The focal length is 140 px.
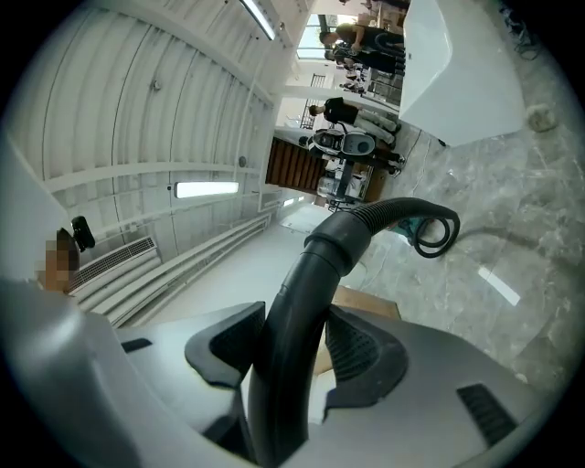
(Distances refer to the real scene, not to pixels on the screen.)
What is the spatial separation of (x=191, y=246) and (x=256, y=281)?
4.208 feet

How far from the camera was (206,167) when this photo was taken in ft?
5.50

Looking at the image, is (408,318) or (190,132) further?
(190,132)

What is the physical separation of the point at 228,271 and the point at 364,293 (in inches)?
85.18

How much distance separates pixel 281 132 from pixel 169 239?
10.826ft

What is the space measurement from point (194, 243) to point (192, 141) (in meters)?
1.63

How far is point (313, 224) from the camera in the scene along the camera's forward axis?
5.60m

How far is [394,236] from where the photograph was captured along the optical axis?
61.34 inches

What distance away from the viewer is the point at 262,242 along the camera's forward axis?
3479mm

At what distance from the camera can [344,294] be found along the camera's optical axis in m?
1.11

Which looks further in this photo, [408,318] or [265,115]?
[265,115]

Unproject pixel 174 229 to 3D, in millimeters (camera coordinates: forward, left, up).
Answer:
(1648, 1766, 98)

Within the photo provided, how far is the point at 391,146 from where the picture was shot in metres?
2.08

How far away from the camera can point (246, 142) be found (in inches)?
96.98

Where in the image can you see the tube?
(284, 356)

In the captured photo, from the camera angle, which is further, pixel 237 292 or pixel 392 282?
pixel 237 292

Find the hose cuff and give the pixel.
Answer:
(350, 236)

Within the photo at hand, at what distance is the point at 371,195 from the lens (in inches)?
101.01

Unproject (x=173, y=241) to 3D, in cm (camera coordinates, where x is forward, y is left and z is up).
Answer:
(167.5, 181.4, -7.7)
